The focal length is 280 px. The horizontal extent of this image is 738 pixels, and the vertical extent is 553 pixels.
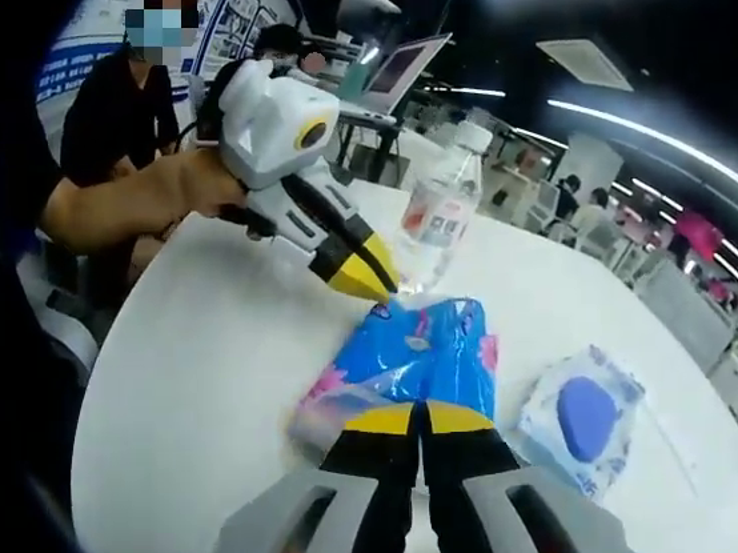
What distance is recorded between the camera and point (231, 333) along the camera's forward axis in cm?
18.9

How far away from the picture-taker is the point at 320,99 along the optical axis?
0.522 ft

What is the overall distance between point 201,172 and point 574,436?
1.188ft

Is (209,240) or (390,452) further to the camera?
(209,240)

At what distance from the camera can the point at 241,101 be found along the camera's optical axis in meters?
0.144

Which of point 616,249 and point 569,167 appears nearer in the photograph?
point 616,249

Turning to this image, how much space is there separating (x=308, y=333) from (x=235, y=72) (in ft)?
0.652

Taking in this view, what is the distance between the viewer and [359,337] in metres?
0.183

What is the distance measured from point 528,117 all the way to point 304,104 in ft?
17.360

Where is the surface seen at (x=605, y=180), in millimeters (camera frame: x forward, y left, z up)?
(3114, -3648, 1569)

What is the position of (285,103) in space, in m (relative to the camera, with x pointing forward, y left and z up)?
(0.145, 0.056, 0.105)

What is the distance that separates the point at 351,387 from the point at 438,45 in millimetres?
635

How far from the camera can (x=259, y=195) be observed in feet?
0.617

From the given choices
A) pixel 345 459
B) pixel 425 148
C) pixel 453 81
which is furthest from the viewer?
pixel 453 81

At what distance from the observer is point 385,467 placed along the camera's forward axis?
0.066m

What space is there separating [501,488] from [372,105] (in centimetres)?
73.8

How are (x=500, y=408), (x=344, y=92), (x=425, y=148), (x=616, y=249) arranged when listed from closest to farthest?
(x=500, y=408)
(x=344, y=92)
(x=425, y=148)
(x=616, y=249)

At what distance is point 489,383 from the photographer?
146 millimetres

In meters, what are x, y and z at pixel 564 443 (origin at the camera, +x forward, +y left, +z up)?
(0.152, -0.145, -0.133)

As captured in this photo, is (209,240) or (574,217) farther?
(574,217)

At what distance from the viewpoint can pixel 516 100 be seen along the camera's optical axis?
376.2 centimetres

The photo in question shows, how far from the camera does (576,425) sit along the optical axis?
16.5 centimetres

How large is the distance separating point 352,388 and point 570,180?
12.574 feet
